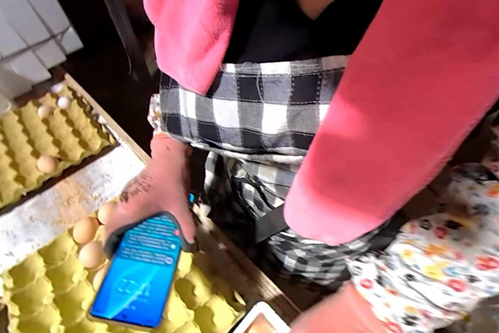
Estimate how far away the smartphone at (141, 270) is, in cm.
28.9
